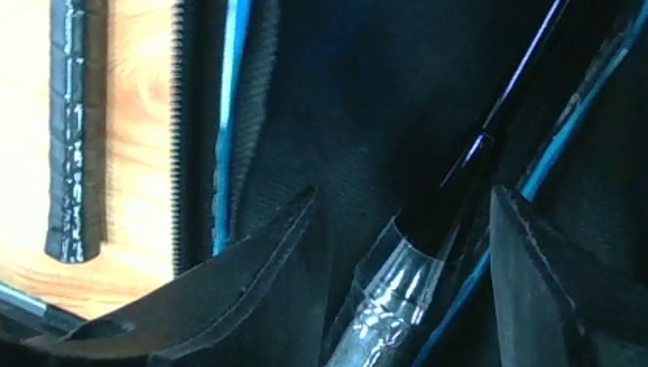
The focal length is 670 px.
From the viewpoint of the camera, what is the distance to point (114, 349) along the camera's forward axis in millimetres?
68

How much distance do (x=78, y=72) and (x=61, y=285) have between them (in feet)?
0.53

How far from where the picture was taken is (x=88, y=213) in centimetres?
40.3

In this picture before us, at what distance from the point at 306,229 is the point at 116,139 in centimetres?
28.2

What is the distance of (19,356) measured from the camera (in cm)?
4.5

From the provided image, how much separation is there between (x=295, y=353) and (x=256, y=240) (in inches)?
0.89

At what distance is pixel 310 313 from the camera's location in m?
0.14

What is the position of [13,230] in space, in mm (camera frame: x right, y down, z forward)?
(-202, 30, 471)

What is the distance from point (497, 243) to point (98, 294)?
1.140 feet

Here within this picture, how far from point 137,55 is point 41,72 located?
82 mm

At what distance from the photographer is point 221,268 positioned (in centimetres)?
10.2

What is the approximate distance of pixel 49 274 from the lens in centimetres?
46.4

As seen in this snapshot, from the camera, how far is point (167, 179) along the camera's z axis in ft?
1.22

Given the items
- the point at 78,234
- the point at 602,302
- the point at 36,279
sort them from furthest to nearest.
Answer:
the point at 36,279 → the point at 78,234 → the point at 602,302

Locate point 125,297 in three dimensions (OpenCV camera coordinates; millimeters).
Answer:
(-117, 68, 426)

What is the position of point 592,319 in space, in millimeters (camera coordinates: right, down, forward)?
(31, 16, 75)

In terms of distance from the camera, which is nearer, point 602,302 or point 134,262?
point 602,302

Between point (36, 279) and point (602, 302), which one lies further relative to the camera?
point (36, 279)

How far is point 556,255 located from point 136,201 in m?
0.32

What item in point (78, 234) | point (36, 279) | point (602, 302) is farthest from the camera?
point (36, 279)

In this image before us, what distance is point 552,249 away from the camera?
102 millimetres

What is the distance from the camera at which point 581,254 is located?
0.10 m
